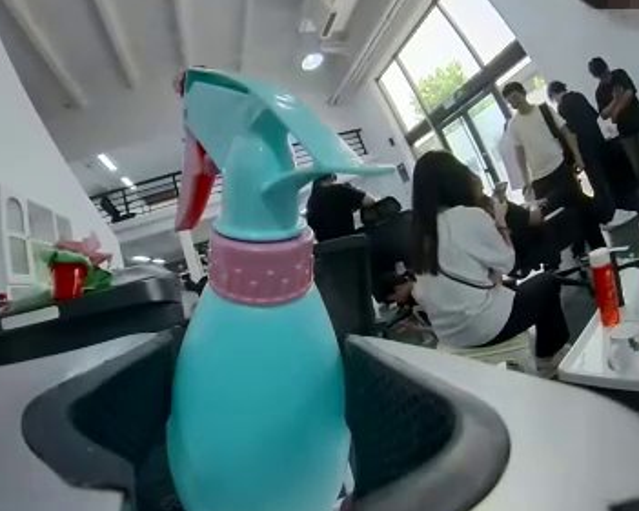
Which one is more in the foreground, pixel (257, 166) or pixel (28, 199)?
Pixel (257, 166).
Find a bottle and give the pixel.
(259, 402)
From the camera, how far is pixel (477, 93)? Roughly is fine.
411 cm.
